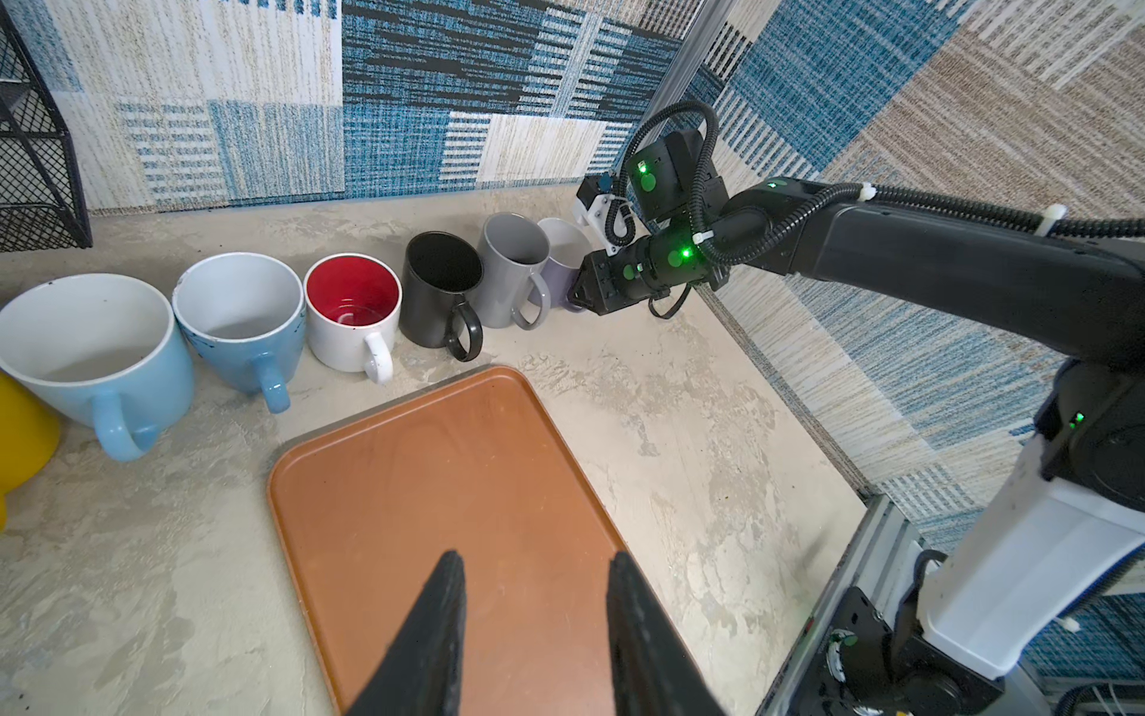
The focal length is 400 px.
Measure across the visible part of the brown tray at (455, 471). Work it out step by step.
Real size ~ 28.0 cm
Opposite edges: (307, 621), (610, 520)
Size in the image = sqrt((610 - 307)**2 + (621 - 520)**2) = 319 px
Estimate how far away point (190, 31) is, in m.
0.360
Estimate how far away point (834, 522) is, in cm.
57.7
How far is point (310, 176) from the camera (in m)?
0.516
